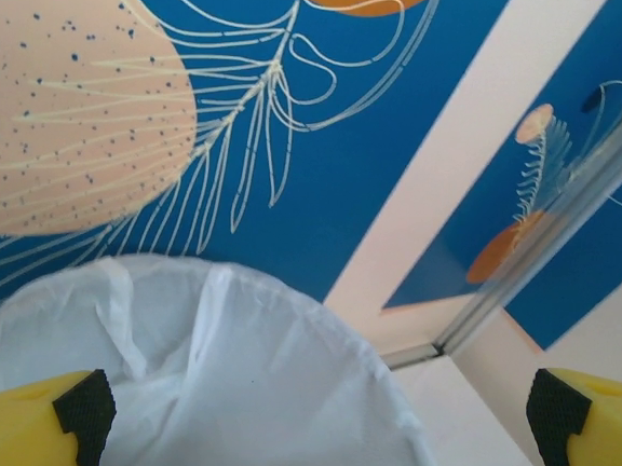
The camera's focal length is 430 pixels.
> Tell me the distance from the viewpoint to the spot at pixel (30, 21). Measure in mm. Reply in plain English.
About 199 mm.
> Please tell me the depth of the spot at pixel (124, 258) as seen from the camera. Measure in mm. Reply in plain English.
The spot at pixel (124, 258) sits about 280 mm away.
> How far would I have to move to get from the spot at pixel (183, 117) to the spot at pixel (226, 209) in a straight line? Measure in mm. Reply in plain English.
The distance is about 91 mm.
> How far from the camera would you say the spot at pixel (226, 209) is? Measure in mm. Reply in plain English.
I'd estimate 340 mm.
> How far is the spot at pixel (445, 53) from where the picture was taken? Measure in mm. Reply in plain English.
It's 337 mm away.
> Report the depth value at the spot at pixel (612, 22). Measure in mm. Reply in plain English.
The spot at pixel (612, 22) sits about 413 mm away.
> Hey, which is nearer the camera, the spot at pixel (380, 66) or the spot at pixel (183, 117)? Reply in plain English.
The spot at pixel (183, 117) is closer to the camera.
